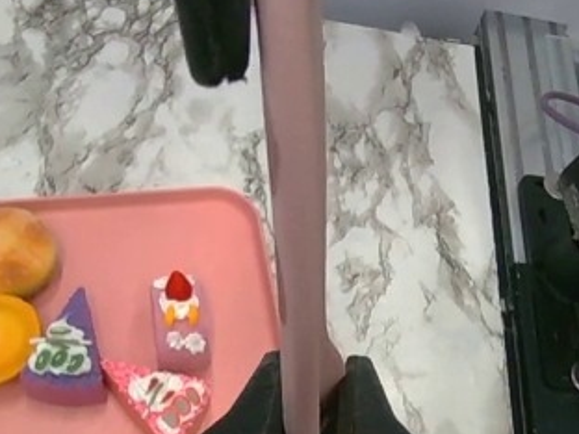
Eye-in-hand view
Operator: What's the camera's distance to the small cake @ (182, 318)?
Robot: 46.0 cm
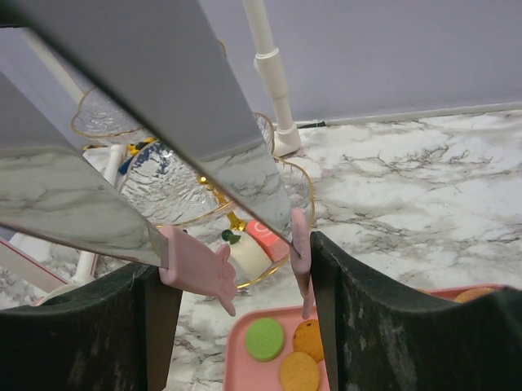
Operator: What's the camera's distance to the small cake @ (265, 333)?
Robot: 35.0 cm
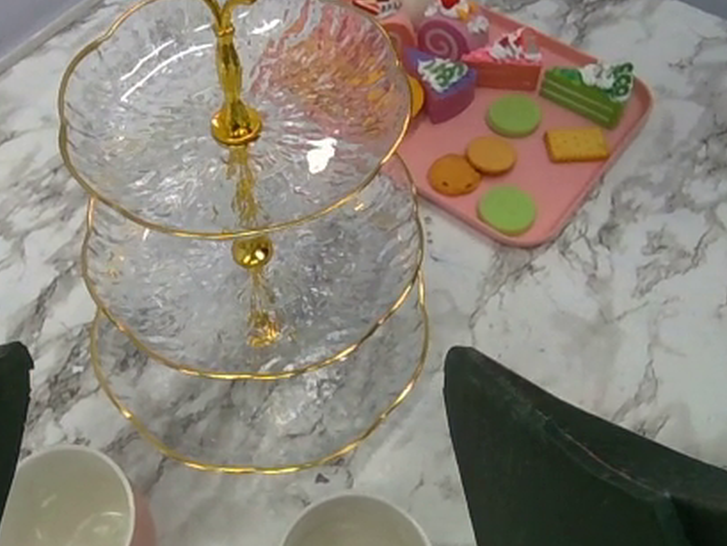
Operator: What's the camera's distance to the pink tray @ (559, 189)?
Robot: 56.8 cm
